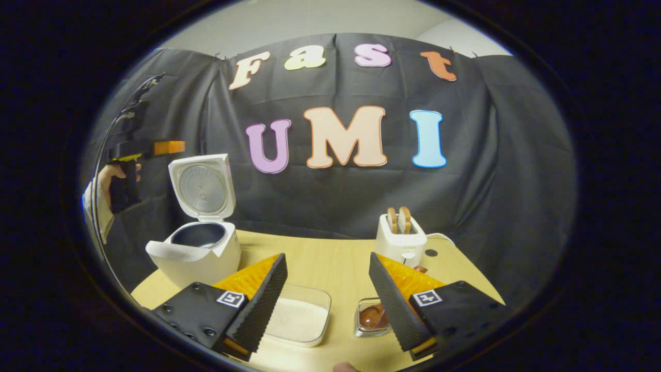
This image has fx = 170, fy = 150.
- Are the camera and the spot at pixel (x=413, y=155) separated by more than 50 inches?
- No.
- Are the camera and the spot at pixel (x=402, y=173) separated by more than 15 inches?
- Yes.
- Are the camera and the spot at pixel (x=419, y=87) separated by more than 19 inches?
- Yes.
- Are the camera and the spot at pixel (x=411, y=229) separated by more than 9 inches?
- Yes.
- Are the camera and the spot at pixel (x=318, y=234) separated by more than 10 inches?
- Yes.
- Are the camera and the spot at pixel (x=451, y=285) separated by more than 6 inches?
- No.
